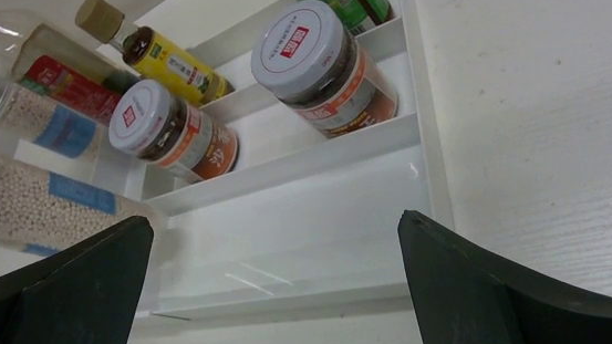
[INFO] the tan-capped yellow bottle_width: 37 mm
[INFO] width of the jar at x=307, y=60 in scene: 56 mm
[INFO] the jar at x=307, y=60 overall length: 89 mm
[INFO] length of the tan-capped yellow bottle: 134 mm
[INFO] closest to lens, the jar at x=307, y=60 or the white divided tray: The jar
